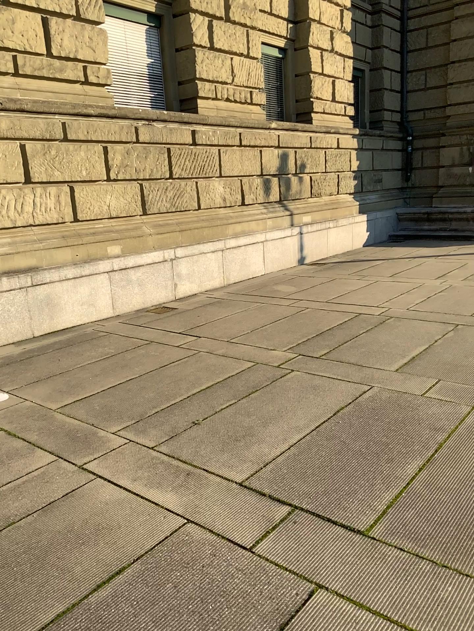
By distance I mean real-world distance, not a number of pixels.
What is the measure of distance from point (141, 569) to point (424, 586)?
116 centimetres

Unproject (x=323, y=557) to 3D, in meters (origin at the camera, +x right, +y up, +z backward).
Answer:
(0.35, -1.01, -2.12)

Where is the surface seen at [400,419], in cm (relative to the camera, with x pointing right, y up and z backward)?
(111, -75, -353)

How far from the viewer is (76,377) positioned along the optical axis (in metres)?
4.72

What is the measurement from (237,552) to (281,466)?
0.79 meters

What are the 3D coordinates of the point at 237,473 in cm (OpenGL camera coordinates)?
(1, -95, -301)

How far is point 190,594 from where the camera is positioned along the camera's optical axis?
211 cm

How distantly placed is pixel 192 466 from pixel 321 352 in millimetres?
2229

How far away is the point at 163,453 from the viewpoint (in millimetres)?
3264

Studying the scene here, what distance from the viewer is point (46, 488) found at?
2949 millimetres

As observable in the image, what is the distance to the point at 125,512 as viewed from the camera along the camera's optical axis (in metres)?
2.66

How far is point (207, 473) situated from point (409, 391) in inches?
71.0

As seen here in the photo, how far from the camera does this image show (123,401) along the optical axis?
412 cm

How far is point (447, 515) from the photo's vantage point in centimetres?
247

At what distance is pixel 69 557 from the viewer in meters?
2.38

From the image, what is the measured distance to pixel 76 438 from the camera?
11.6 feet

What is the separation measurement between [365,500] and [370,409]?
110 centimetres
